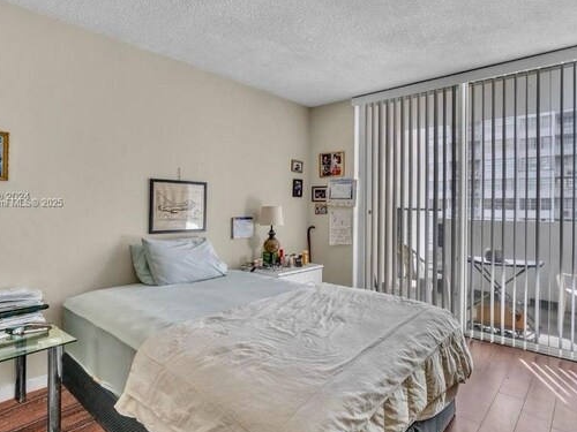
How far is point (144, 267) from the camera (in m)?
2.81
